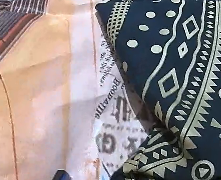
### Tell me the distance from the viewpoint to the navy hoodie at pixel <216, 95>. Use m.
The depth is 0.118m.

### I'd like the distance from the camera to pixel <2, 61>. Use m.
Its depth is about 0.123m.

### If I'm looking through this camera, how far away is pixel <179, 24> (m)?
0.152m from the camera.

